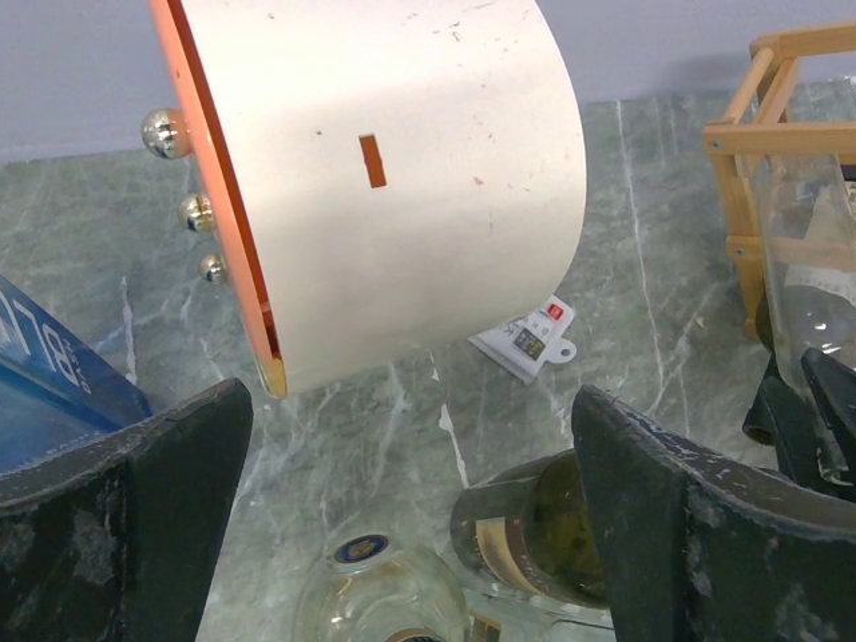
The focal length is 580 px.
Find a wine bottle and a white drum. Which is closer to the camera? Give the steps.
Wine bottle: pixel (519, 515), depth: about 27.0 cm
White drum: pixel (377, 119), depth: about 24.4 cm
Comparison: 24.4 < 27.0
Answer: white drum
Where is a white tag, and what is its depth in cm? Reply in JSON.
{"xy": [527, 341], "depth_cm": 48.8}
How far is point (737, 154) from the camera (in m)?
0.397
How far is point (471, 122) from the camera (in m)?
0.258
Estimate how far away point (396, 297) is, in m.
0.274
